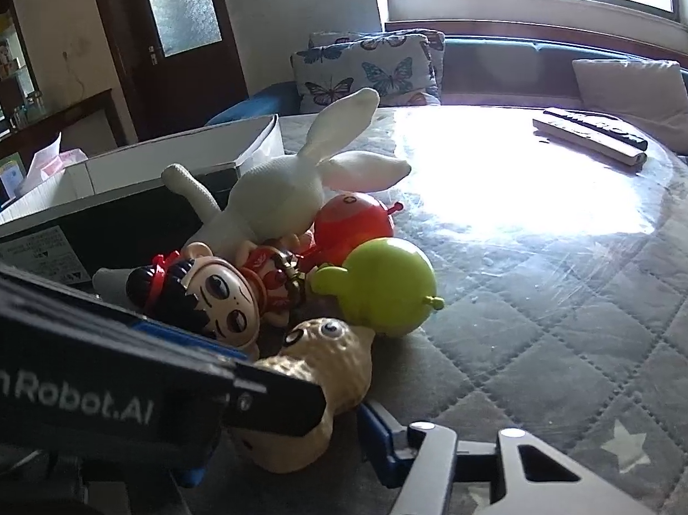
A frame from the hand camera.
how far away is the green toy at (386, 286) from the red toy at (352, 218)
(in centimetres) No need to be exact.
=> 7 cm.
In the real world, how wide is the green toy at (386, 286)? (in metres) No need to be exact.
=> 0.05 m.
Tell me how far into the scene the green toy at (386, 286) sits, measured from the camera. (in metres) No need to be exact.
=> 0.18 m.
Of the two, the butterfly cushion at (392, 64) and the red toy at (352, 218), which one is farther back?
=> The butterfly cushion.
